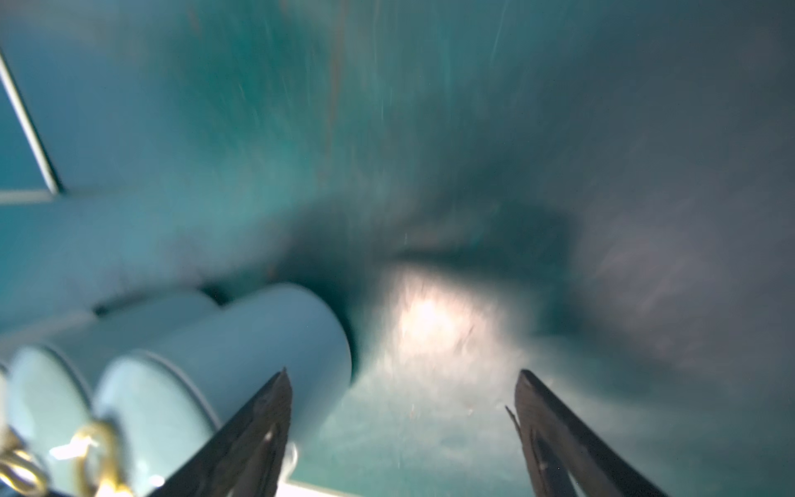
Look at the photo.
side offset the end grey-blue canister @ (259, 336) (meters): 0.063 to the left
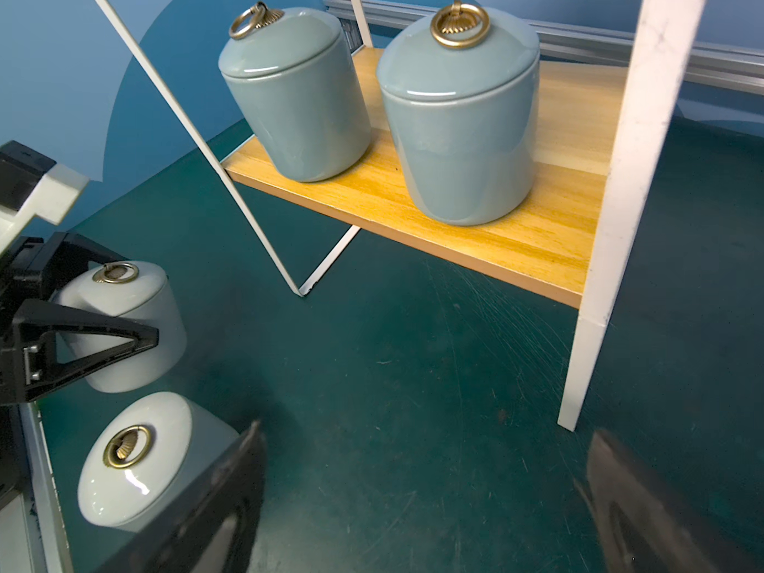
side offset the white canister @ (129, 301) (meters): 0.214 to the left
